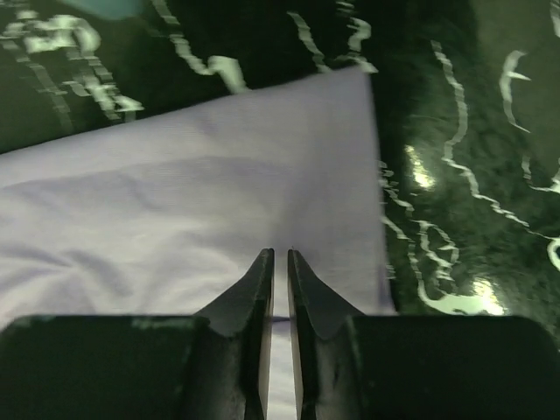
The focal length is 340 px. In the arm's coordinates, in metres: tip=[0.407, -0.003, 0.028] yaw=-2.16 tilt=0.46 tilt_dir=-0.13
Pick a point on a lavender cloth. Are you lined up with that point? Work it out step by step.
Lavender cloth: at (143, 216)
Spot straight below the gripper: (286, 240)
Offset right in the image ≈ -0.072 m
Offset up in the image ≈ 0.009 m
Image right, in the arm's axes = (cos(yaw), sin(yaw)) = (cos(-2.16), sin(-2.16)) = (-0.556, -0.831)
Image up, in the arm's axes = (-sin(yaw), cos(yaw)) = (0.831, -0.556)
Move = offset right × image right + offset up × image up = -0.072 × (-0.556, -0.831) + 0.009 × (0.831, -0.556) = (0.048, 0.055) m
Target = tip + move = (0.407, -0.003) + (0.048, 0.055) = (0.455, 0.052) m
Distance to move = √(0.048² + 0.055²) = 0.073 m
Lined up (within 0.02 m)? 0.073 ≥ 0.02, so no
